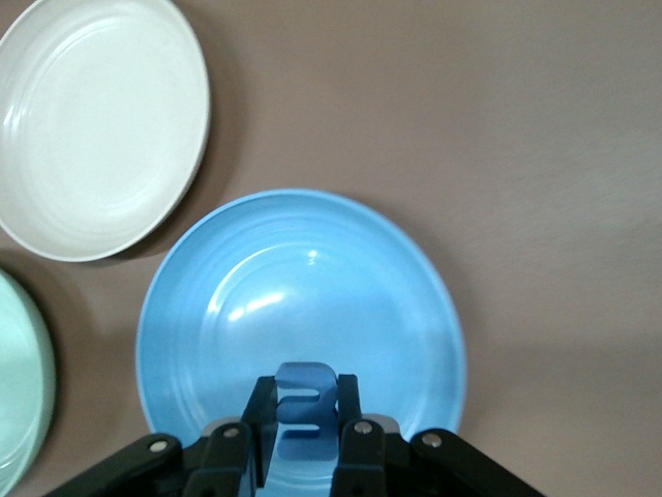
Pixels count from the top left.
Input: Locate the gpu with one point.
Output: gpu not visible
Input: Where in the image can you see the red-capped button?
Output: no red-capped button visible
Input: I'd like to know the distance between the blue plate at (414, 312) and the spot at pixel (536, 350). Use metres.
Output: 0.072
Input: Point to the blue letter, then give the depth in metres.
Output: (305, 409), 0.146 metres
